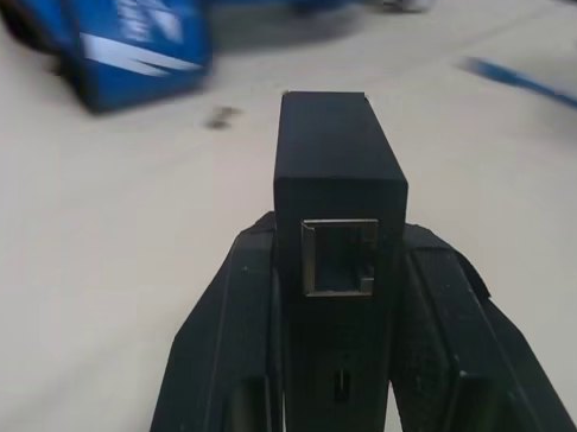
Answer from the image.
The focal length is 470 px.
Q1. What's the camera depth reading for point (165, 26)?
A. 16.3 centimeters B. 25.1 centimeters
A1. B

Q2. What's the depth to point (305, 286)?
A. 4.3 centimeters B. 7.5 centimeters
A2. B

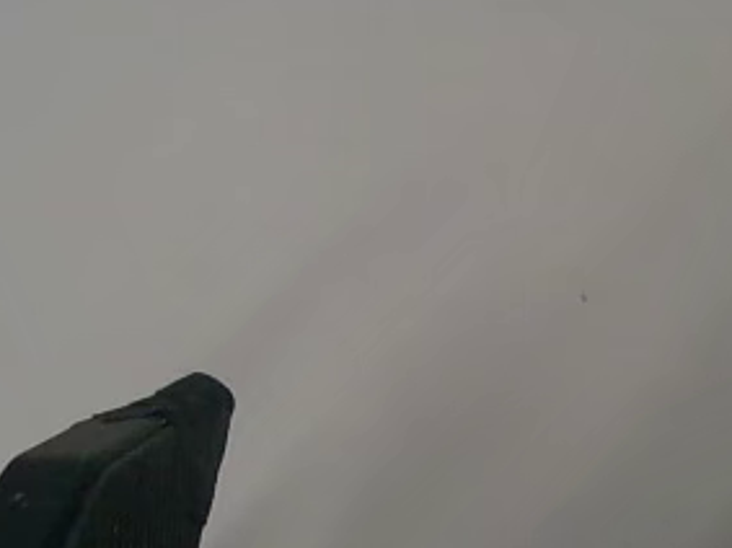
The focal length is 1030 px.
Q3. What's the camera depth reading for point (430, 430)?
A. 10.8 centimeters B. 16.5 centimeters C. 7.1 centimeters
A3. B

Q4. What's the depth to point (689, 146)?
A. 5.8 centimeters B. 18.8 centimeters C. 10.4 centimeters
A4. B

